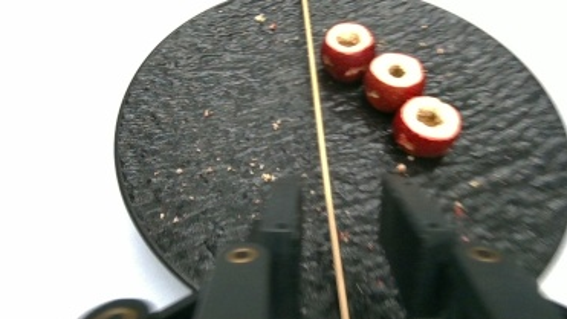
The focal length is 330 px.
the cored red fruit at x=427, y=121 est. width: 0.030 m
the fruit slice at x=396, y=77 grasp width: 0.029 m
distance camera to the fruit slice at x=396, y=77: 0.169 m
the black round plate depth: 0.171 m
